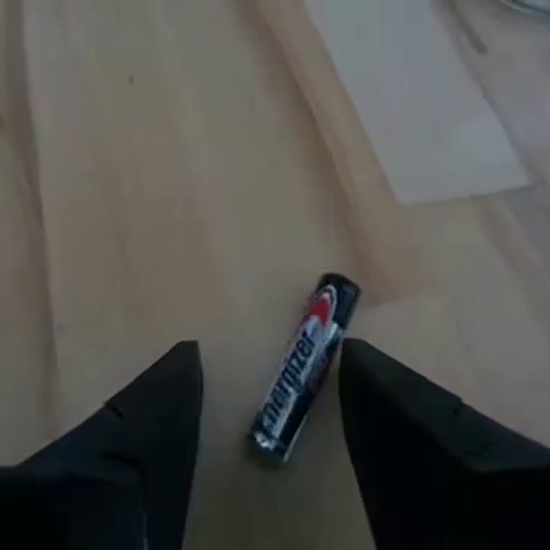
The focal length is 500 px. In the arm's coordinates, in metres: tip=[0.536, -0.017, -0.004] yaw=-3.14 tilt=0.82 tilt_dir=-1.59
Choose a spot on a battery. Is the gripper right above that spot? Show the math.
Battery: pixel (280, 419)
Spot straight below the gripper: (260, 362)
Error right in the image ≈ 0.003 m
Error up in the image ≈ -0.013 m
Image right, in the arm's axes = (cos(yaw), sin(yaw)) = (cos(-3.14), sin(-3.14)) = (-1.000, -0.002)
Image up, in the arm's axes = (-sin(yaw), cos(yaw)) = (0.002, -1.000)
Move = error right · image right + error up · image up = 0.003 · (-1.000, -0.002) + (-0.013) · (0.002, -1.000) = (-0.003, 0.013) m
Target = tip + move = (0.536, -0.017) + (-0.003, 0.013) = (0.533, -0.004) m
Length of the move = √((-0.003)² + 0.013²) = 0.013 m
Lined up (within 0.02 m)? 0.013 < 0.02, so yes
